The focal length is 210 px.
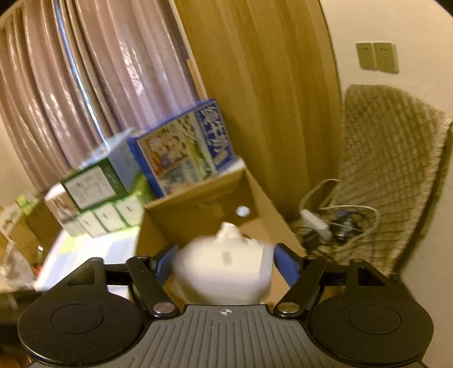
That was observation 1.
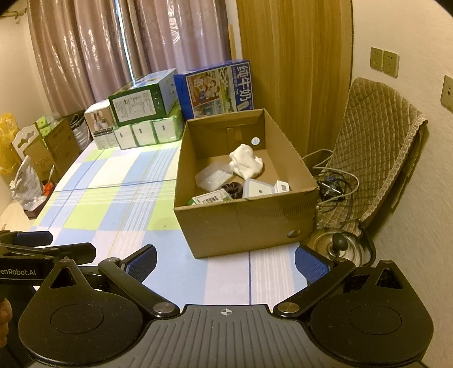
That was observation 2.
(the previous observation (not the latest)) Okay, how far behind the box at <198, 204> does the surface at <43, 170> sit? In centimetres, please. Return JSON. {"answer_cm": 103.6}
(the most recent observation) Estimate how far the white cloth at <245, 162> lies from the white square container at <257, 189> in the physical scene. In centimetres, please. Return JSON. {"answer_cm": 11.5}
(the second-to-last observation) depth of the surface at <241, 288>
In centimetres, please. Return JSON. {"answer_cm": 9.9}
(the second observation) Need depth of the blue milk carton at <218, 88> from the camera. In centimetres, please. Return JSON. {"answer_cm": 67.9}
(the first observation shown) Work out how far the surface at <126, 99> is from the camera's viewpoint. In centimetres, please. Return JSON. {"answer_cm": 129.5}
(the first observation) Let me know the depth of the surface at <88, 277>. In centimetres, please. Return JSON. {"answer_cm": 6.9}
